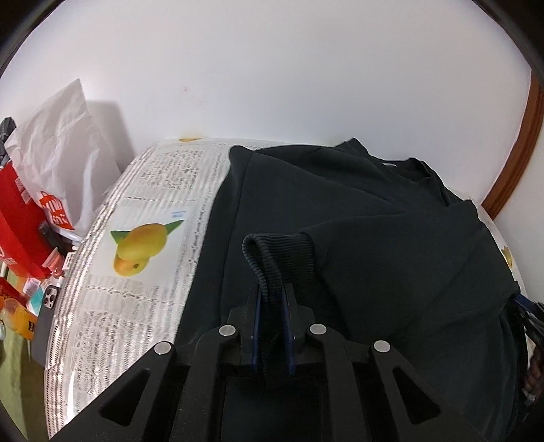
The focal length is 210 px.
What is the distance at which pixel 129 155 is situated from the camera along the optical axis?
0.323m

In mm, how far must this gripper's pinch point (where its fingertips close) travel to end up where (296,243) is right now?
35

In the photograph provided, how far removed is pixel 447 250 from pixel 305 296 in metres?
0.220

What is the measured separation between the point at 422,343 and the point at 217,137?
0.395 m

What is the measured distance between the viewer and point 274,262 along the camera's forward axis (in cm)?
11.7

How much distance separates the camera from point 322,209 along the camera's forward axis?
0.208 m

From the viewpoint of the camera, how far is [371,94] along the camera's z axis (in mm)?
257

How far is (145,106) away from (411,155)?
1.681 ft

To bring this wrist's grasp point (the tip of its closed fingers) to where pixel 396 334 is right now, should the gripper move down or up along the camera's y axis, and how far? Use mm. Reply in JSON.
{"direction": "down", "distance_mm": 44}

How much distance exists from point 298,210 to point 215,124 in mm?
224

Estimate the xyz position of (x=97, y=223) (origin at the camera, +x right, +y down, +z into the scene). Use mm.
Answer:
(-205, -16, 186)

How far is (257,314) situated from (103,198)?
377 mm

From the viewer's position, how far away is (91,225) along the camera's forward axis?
18.4 centimetres

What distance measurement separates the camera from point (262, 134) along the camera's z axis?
12.65 inches

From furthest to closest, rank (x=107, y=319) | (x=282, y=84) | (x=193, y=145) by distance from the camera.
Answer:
(x=193, y=145)
(x=282, y=84)
(x=107, y=319)

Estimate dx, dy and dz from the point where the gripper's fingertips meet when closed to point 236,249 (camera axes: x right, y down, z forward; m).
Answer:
(-0.027, -0.026, 0.036)

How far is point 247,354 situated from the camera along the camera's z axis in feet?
0.223

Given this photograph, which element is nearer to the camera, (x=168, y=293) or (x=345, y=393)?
(x=345, y=393)

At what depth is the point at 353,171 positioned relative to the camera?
28.6cm

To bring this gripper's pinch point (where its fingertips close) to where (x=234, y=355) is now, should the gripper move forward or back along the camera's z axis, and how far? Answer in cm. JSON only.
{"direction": "back", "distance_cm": 6.1}

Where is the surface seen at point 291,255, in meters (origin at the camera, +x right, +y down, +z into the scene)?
(0.013, 0.011, 0.128)

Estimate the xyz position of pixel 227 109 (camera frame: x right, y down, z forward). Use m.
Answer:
(-0.067, -0.204, 0.285)

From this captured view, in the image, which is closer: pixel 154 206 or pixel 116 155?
pixel 154 206

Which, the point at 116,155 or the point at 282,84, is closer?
the point at 282,84

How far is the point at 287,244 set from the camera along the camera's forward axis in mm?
127

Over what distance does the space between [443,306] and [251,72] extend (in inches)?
15.19

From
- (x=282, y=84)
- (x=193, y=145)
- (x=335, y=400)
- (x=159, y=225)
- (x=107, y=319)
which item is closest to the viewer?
(x=335, y=400)
